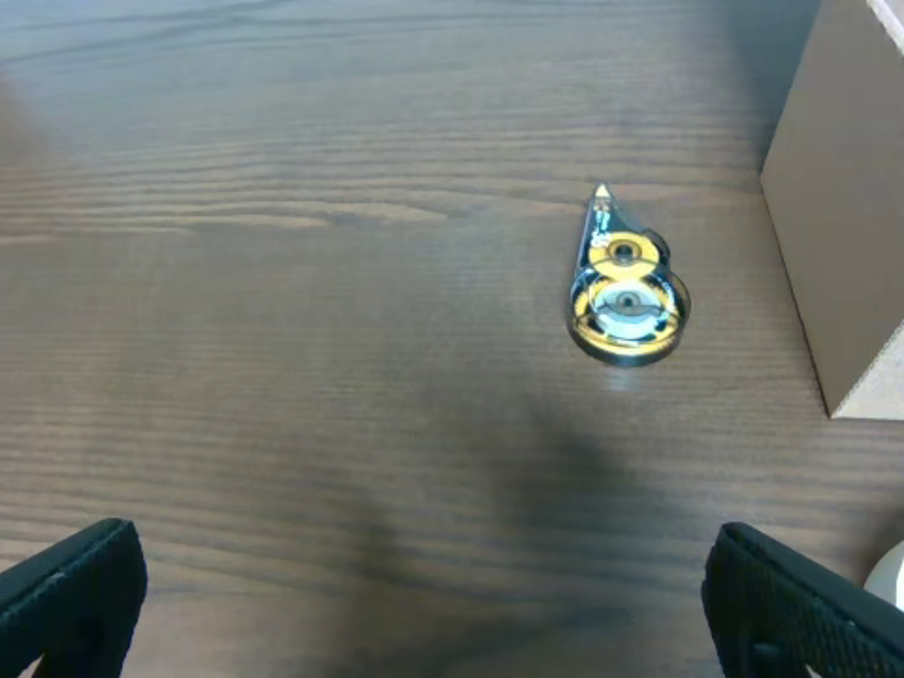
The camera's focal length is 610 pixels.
[request] Imagine arms parked at each side of the frame. Which arm, right or left, would need to stretch less to reach the black correction-tape dispenser?
(A) left
(B) right
[reply] (B) right
[request] With the gripper at the image centre, which of its sides is more likely to bump the black correction-tape dispenser, left or right?
(A) right
(B) left
[reply] (A) right
